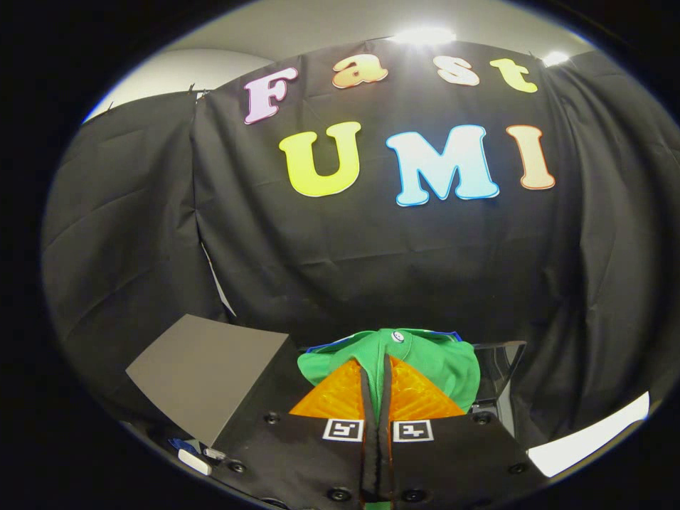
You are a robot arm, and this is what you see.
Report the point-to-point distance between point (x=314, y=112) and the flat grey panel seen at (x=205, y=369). around 98.3 centimetres
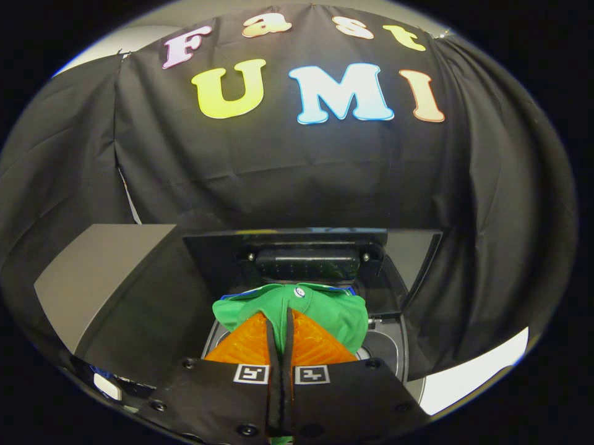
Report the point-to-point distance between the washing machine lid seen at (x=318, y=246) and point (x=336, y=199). around 55.9 centimetres
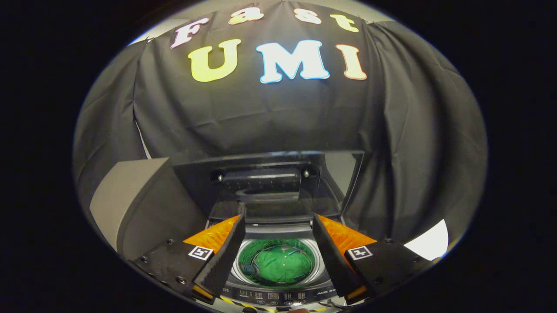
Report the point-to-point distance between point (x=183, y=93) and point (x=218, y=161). around 72.7 centimetres
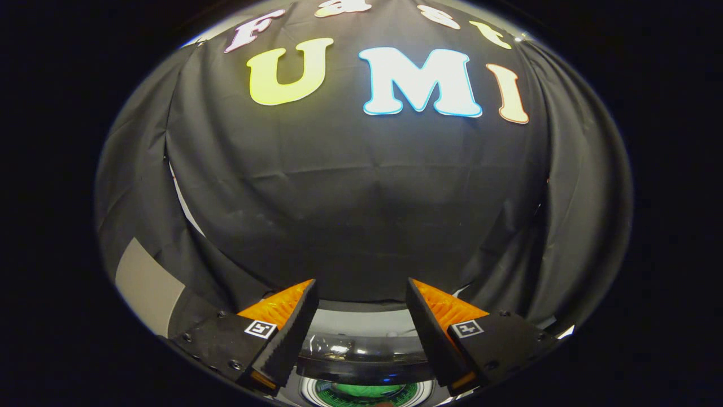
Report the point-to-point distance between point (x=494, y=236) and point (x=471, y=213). around 33.3 centimetres
